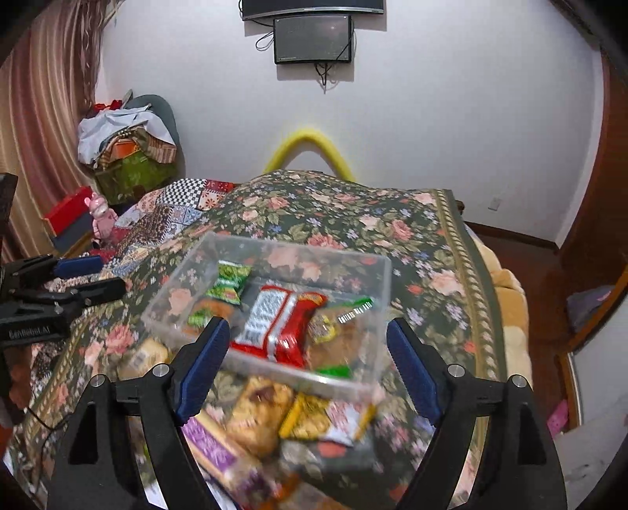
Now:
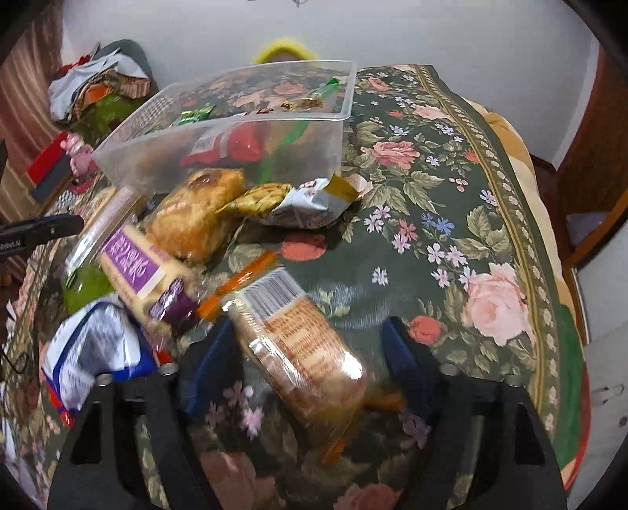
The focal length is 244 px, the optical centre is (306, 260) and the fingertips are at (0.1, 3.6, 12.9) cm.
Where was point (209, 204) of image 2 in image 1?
[272, 423]
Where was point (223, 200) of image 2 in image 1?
[281, 420]
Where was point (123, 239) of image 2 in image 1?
[195, 423]
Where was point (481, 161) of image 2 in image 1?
[476, 350]
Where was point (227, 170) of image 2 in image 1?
[278, 386]
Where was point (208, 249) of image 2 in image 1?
[271, 450]
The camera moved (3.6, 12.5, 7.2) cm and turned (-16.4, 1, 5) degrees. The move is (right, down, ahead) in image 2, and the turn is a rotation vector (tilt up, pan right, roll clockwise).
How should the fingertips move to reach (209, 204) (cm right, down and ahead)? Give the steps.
Same point in image 1: (272, 423)
Lens distortion: too large to triangulate
Depth ≈ 13.7 cm
Right of the camera ≈ -5.9 cm
Down from the camera ≈ -3.4 cm
From the fingertips = (right, down, depth) − fingertips = (-5.9, -3.4, 13.7) − (0.1, 3.6, 12.9) = (-6.0, -7.0, 0.8) cm
Between the fingers? no
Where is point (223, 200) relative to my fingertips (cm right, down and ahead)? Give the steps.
Same point in image 1: (281, 420)
Lens distortion: too large to triangulate
Depth ≈ 14.4 cm
Right of the camera ≈ -5.2 cm
Down from the camera ≈ -3.8 cm
From the fingertips = (right, down, depth) − fingertips = (-5.2, -3.8, 14.4) − (0.1, 3.6, 12.9) = (-5.3, -7.4, 1.5) cm
Between the fingers? no
